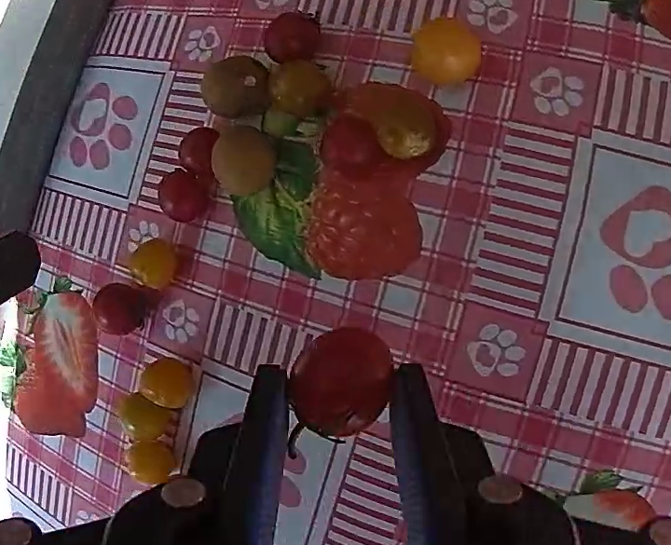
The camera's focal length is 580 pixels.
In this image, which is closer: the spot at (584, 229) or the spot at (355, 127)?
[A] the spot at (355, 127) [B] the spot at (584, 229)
B
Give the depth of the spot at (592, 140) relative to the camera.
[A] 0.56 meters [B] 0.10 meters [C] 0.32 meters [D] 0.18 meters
D
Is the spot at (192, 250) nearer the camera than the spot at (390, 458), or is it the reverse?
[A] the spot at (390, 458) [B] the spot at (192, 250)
A
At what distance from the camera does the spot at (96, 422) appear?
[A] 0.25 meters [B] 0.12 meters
A
